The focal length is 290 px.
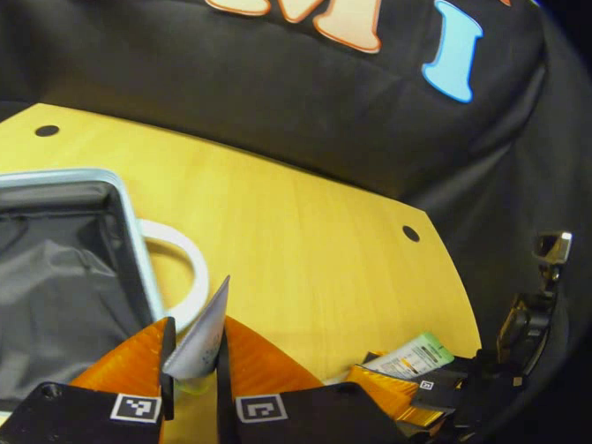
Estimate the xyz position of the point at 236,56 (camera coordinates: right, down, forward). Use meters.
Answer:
(-0.083, -0.340, 0.423)

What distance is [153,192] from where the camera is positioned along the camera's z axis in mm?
393

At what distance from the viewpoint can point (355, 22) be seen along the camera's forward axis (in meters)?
0.389

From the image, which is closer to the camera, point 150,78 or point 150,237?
point 150,237

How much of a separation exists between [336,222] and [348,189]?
0.521 ft

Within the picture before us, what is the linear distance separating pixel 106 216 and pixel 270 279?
23.9 centimetres

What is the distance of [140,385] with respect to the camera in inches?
2.80

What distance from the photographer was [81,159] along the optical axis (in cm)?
37.1

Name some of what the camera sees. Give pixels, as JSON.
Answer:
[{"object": "pale tube", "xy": [199, 329]}]

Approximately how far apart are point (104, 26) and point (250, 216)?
506 mm

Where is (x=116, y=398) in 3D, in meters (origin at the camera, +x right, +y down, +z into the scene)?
(-0.046, 0.063, 0.056)

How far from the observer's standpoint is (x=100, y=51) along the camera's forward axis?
1.186ft

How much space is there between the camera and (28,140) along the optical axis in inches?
13.26

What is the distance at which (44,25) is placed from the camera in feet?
0.861

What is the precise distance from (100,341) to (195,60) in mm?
527

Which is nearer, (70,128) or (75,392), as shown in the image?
(75,392)

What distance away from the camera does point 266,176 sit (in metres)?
0.561
